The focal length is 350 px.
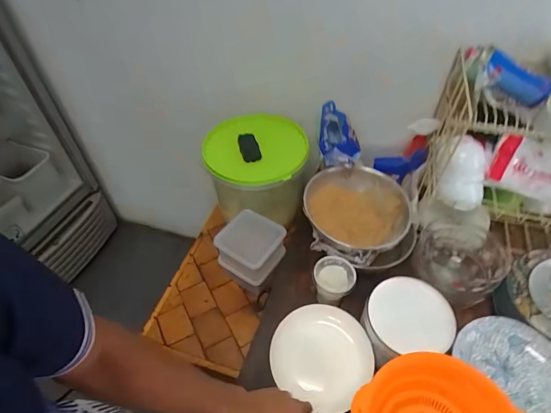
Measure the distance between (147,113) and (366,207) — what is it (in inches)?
31.82

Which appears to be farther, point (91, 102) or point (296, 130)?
point (91, 102)

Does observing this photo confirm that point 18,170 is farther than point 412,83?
Yes

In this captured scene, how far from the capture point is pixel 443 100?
2.968ft

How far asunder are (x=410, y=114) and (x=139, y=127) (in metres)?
0.946

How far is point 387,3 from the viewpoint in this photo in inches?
18.79

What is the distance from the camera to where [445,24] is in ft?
1.977

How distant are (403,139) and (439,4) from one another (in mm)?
455

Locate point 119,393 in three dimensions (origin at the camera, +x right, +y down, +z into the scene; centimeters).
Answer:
(-19.6, 23.6, 43.7)

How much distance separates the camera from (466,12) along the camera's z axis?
59.1 cm

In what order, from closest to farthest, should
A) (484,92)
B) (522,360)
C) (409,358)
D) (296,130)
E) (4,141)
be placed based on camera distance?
1. (409,358)
2. (522,360)
3. (484,92)
4. (296,130)
5. (4,141)

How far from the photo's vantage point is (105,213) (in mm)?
1717

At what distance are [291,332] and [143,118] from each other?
922mm

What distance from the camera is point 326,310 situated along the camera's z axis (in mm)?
727

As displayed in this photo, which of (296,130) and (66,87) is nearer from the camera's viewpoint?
(296,130)

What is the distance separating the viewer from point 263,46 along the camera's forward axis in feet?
1.438

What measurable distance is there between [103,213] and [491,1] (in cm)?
169.5

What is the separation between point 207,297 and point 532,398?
737 millimetres

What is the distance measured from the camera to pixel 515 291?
0.761 m

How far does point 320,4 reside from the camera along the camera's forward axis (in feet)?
1.399

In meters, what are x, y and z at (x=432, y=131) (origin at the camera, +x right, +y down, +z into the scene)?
(0.419, -0.200, 0.927)

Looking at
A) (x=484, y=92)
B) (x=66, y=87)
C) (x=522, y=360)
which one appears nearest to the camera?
(x=522, y=360)

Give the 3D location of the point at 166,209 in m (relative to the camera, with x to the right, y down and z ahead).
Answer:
(-0.540, 0.016, 1.715)
